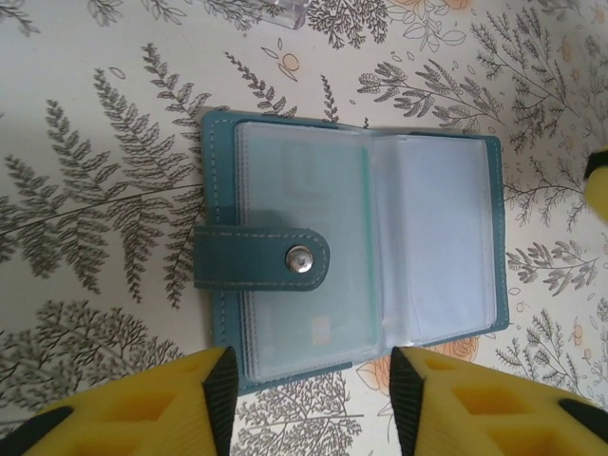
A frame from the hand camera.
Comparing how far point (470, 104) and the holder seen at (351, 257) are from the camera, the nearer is the holder seen at (351, 257).
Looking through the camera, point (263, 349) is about 13.5 cm away.
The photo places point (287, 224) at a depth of 14.1 cm.
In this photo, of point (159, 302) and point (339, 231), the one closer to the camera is point (159, 302).
